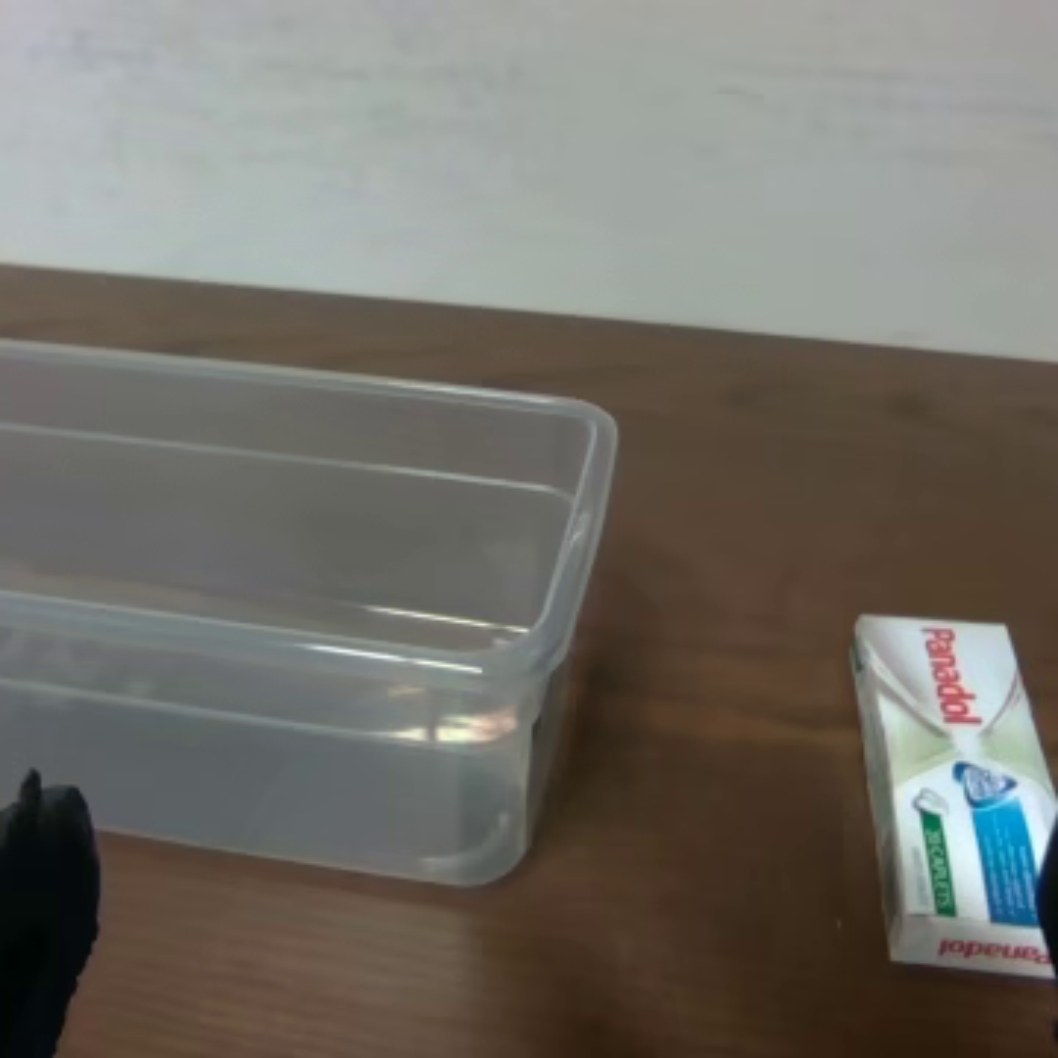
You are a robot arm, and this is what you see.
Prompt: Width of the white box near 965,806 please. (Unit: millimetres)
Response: 50 millimetres

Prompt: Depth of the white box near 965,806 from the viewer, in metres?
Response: 0.271 metres

